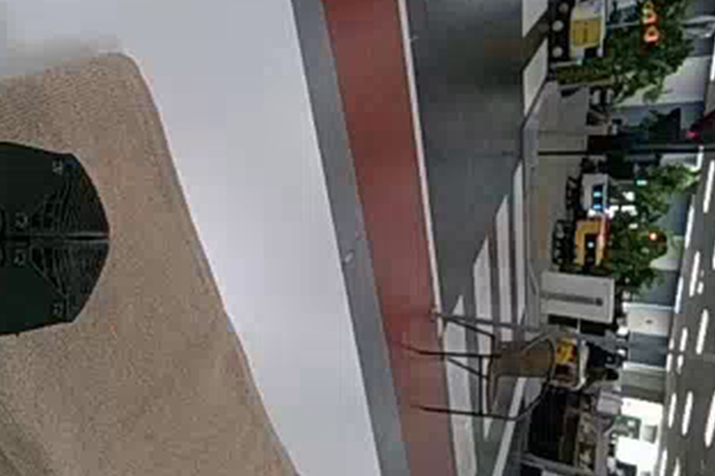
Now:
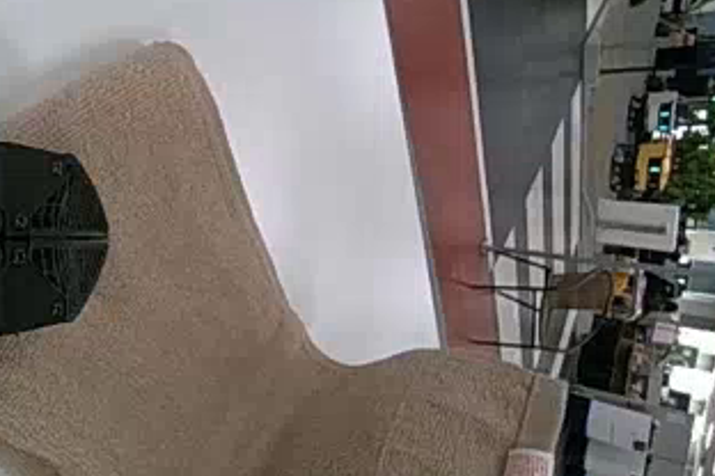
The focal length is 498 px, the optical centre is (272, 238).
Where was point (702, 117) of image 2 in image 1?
[630, 199]
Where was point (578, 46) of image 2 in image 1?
[518, 130]
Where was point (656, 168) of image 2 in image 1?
[592, 243]
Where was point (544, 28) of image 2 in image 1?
[486, 112]
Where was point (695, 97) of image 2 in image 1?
[623, 180]
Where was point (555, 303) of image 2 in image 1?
[500, 370]
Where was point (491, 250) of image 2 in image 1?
[440, 317]
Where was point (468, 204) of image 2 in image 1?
[417, 272]
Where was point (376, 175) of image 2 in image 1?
[295, 239]
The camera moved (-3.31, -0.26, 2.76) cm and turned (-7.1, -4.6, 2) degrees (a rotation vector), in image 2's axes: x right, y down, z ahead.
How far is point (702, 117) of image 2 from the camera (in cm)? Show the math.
In image 1: (630, 199)
Lens distortion: small
Without the rotation = (630, 199) rotated by (7.1, 4.6, -2) degrees = (700, 117)
Disparity in x = 700 - 702 = -2 px, too small to triangulate
Estimated depth ~ 941.6 cm
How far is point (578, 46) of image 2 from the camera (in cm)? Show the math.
In image 1: (518, 130)
Lens distortion: small
Without the rotation = (518, 130) rotated by (7.1, 4.6, -2) degrees = (575, 46)
Disparity in x = 575 - 578 = -3 px, too small to triangulate
Estimated depth ~ 556.2 cm
